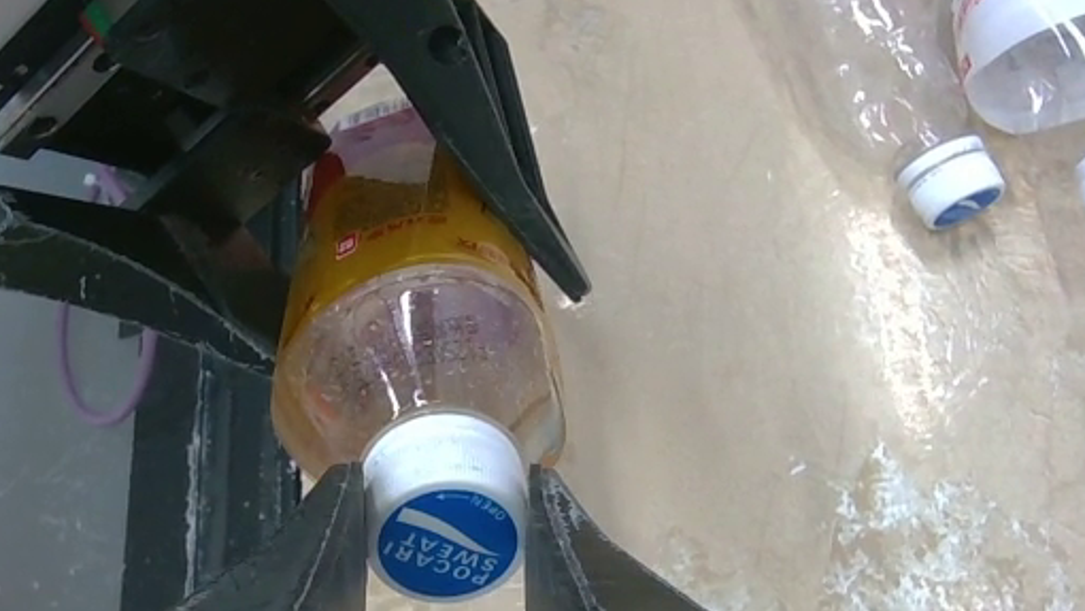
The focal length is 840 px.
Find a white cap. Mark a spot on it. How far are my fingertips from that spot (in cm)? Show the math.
Where the fingertips would meet: pixel (449, 486), depth ~ 14.9 cm
White cap: pixel (447, 501), depth ~ 13.9 cm
Ahead = object depth - fingertip depth = 13.9 - 14.9 = -1.0 cm
Right of the fingertips ~ 0.0 cm
Down from the fingertips ~ 0.1 cm
Distance = sqrt(ahead**2 + right**2 + down**2) = sqrt((-1.0)**2 + 0.0**2 + 0.1**2) = 1.0 cm
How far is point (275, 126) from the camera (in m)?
0.217
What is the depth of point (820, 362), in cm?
34.1
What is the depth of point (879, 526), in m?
0.315
